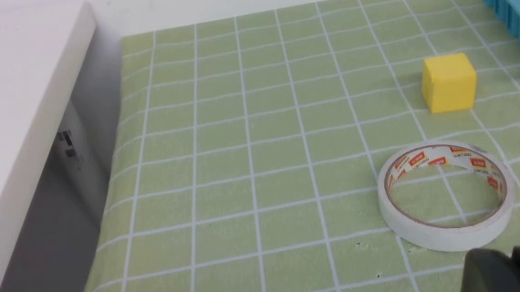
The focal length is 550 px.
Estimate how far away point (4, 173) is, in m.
0.414
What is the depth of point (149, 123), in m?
0.544
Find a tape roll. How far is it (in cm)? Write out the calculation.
Location: (429, 235)
Edges: (379, 196), (514, 196)
Size in pixels = 514 − 379 = 135 px
Physical size ≈ 9.2 cm
Distance = focal length × physical size ÷ size in pixels = 550 × 9.2 ÷ 135 = 37.5 cm
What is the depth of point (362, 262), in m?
0.383
